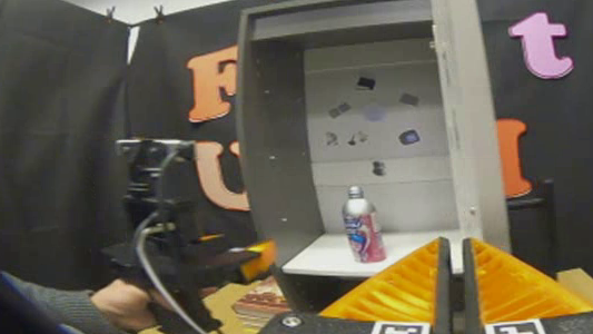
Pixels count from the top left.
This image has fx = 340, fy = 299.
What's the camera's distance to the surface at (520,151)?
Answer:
~34.5 inches
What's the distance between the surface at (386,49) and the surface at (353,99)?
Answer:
~6.9 inches
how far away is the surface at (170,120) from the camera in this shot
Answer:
~50.6 inches
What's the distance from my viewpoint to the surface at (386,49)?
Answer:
~32.0 inches
